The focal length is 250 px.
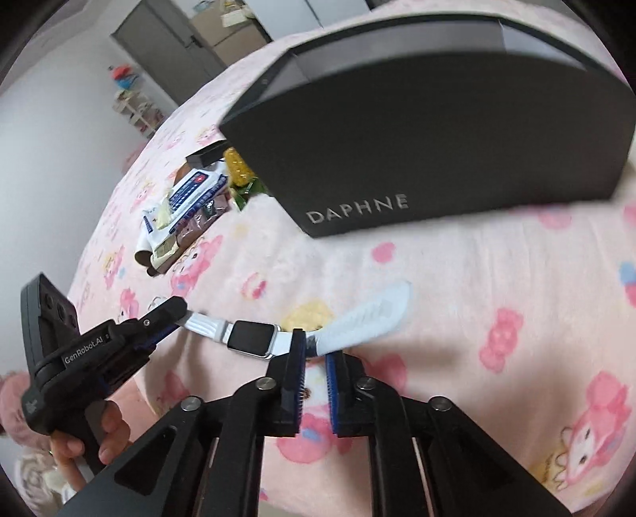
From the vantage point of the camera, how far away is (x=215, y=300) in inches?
7.86

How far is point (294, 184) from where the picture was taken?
5.82 inches

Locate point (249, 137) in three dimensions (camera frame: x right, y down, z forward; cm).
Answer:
(-3.5, -7.3, 11.5)

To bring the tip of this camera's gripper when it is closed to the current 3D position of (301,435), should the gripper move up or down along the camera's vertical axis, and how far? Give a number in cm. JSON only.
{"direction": "down", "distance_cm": 6.0}

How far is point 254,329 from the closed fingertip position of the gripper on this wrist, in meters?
0.05

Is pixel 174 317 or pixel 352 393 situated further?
pixel 174 317

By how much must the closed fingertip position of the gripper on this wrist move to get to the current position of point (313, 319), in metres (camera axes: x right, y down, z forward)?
(-0.001, -0.007, 0.024)

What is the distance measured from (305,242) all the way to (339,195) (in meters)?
0.05

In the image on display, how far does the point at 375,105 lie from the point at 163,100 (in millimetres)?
3203

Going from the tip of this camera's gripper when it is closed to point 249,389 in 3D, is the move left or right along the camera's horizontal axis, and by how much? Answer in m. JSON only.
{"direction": "left", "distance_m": 0.023}

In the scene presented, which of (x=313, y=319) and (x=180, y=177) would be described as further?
(x=180, y=177)

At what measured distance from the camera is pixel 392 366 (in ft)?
0.38

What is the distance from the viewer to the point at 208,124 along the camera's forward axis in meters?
0.46

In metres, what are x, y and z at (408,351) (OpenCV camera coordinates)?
(0.049, 0.041, 0.117)

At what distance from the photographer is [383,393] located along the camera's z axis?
0.07 m

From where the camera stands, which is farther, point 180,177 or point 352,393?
point 180,177

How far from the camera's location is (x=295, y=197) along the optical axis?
0.518 ft

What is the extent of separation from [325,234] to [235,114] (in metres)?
0.11

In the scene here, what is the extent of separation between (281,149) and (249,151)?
0.76 inches

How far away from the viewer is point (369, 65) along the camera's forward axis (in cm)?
7.5

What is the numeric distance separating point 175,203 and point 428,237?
30.8 centimetres

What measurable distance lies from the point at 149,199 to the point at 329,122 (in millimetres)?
447

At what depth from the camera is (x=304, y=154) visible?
125 mm

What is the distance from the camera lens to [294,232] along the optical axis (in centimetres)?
20.1

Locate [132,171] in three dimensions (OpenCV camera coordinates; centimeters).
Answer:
(-76.6, -42.3, 75.7)

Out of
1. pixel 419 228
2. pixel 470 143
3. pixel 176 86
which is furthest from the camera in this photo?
pixel 176 86

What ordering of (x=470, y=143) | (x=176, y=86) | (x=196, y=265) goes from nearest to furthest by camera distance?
1. (x=470, y=143)
2. (x=196, y=265)
3. (x=176, y=86)
